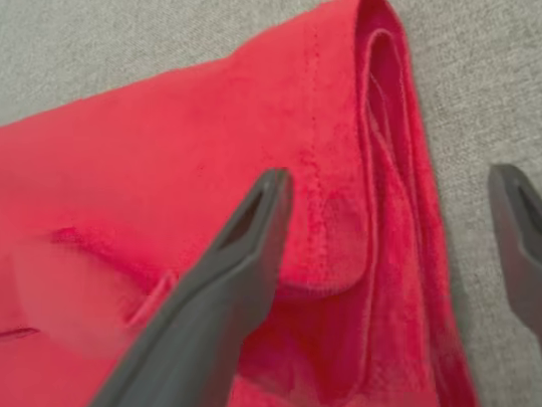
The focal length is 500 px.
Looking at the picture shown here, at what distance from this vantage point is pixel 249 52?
13.8 cm

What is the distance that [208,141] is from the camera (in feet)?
0.483

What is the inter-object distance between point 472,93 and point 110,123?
12.2 cm

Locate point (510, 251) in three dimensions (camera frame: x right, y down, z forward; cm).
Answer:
(4.1, 0.9, 8.1)

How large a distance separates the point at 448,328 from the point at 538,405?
0.075 feet

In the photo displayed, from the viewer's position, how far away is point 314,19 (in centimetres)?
12.0

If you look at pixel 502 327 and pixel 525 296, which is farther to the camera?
pixel 502 327

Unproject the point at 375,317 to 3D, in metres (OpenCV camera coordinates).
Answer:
(0.023, 0.025, 0.109)

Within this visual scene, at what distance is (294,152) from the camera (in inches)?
4.79

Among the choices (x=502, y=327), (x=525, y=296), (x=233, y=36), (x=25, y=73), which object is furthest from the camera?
(x=25, y=73)

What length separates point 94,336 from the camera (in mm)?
162

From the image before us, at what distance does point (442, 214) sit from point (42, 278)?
131mm

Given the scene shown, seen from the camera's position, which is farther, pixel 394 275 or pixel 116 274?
pixel 116 274

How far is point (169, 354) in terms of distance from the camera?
0.072 meters

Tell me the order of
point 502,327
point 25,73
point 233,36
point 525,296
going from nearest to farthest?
point 525,296 < point 502,327 < point 233,36 < point 25,73

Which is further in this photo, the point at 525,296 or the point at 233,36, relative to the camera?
the point at 233,36

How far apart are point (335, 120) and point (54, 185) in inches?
4.55

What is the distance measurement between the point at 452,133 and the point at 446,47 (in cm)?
2.3

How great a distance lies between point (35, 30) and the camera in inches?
10.45

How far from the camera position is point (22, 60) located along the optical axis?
0.264m

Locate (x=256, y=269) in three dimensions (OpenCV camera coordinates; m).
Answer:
(-0.002, 0.011, 0.085)

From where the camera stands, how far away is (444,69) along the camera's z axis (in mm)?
117

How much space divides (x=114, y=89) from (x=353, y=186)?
0.370ft
